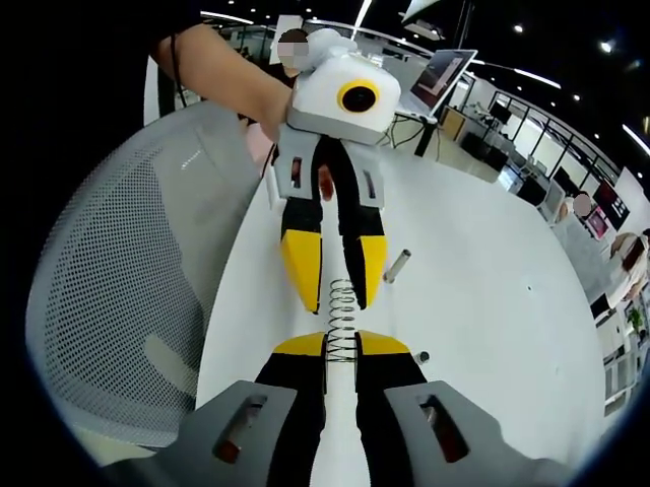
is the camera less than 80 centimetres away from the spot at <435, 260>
yes
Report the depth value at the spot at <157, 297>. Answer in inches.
about 6 inches
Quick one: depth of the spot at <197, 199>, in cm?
about 23 centimetres
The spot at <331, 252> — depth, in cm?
about 29 centimetres
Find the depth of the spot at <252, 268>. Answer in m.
about 0.25 metres
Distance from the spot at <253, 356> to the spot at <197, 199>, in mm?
about 200 millimetres
